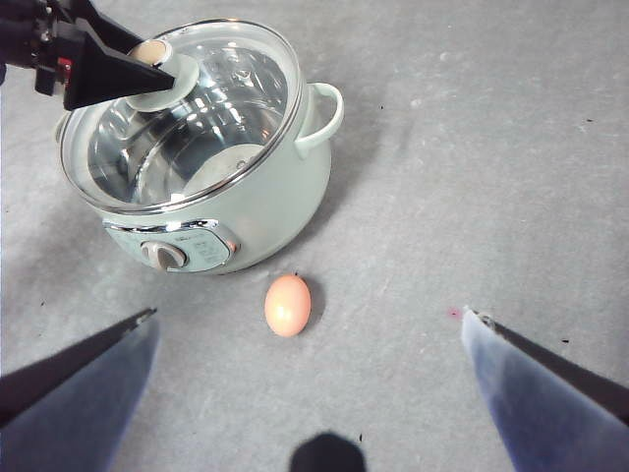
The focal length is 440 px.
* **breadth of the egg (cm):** 4.2
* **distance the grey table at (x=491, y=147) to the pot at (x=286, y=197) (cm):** 23.3
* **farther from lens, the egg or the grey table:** grey table
